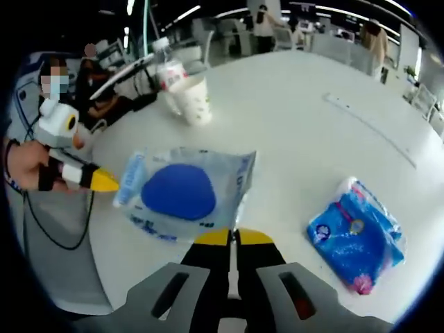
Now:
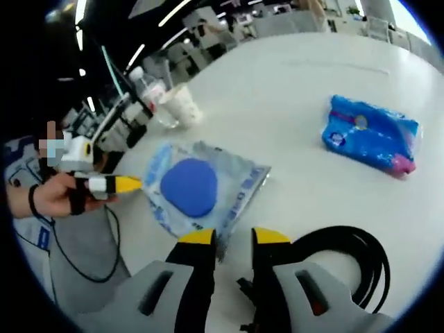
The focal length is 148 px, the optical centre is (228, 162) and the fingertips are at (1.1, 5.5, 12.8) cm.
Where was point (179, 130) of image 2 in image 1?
[182, 123]
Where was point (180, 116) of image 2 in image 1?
[185, 112]
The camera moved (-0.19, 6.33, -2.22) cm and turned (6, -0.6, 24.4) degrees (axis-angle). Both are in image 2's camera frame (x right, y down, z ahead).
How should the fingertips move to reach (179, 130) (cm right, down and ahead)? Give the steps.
In image 1: (182, 123)
Lens distortion: small
With the camera's turn undone = (182, 123) rotated by (-6, 0.6, -24.4) degrees = (176, 160)
Parallax in y = 160 - 130 = 30 px
Pixels from centre = 160 - 162 = -2 px
Depth = (focal length · move down - pixels from centre · move ahead) / parallax = (148 · 6.33 - (-2) · (-2.22)) / 30 = (936.84 - 4.44) / 30 = 932.4 / 30 = 31.1 cm
Right of the camera ≈ -11.0 cm
Down from the camera ≈ -7.1 cm
Offset = (right, down, depth) - fingertips = (-11.0, -7.1, 31.1) - (1.1, 5.5, 12.8) = (-12.1, -12.6, 18.3) cm
Between the fingers? no
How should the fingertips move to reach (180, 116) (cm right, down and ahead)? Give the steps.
In image 1: (185, 112)
Lens distortion: small
With the camera's turn undone = (185, 112) rotated by (-6, 0.6, -24.4) degrees = (174, 149)
Parallax in y = 149 - 116 = 33 px
Pixels from centre = 149 - 162 = -13 px
Depth = (focal length · move down - pixels from centre · move ahead) / parallax = (148 · 6.33 - (-13) · (-2.22)) / 33 = (936.84 - 28.86) / 33 = 907.98 / 33 = 27.5 cm
Right of the camera ≈ -9.8 cm
Down from the camera ≈ -9.2 cm
Offset = (right, down, depth) - fingertips = (-9.8, -9.2, 27.5) - (1.1, 5.5, 12.8) = (-10.9, -14.7, 14.7) cm
Between the fingers? no
